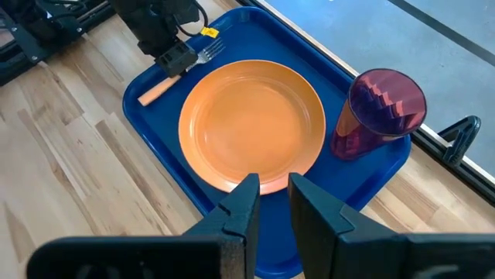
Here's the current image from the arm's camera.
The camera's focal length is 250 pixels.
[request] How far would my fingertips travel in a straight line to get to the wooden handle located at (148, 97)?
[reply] ~0.440 metres
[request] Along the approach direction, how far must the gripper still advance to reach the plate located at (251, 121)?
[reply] ~0.347 metres
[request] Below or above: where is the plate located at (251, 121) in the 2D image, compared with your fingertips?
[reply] Above
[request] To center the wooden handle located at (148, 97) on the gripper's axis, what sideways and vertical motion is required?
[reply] Left by 0.211 metres, down by 0.036 metres
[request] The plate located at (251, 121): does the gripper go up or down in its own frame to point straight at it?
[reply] Down
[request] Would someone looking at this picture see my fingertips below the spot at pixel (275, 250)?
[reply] No
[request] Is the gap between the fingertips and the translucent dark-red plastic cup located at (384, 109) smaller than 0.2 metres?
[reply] No
